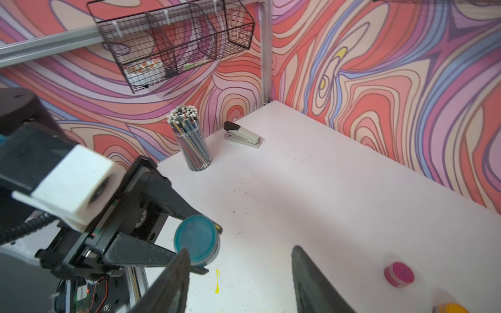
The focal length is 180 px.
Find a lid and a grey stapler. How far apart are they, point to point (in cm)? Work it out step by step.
Lid: pixel (195, 236), depth ≈ 13.6 cm
Grey stapler: pixel (237, 134), depth ≈ 64.0 cm
Difference in the image plane ≈ 13.4 cm
Depth difference = 64.0 − 13.6 = 50.4 cm
Total distance = √(difference in the image plane² + depth difference²) = √(13.4² + 50.4²) = 52.2 cm
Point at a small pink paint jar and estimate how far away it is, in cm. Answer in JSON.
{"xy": [399, 274], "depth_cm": 31.3}
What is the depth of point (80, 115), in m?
0.507
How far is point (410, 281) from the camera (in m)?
0.305
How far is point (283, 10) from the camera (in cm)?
62.1
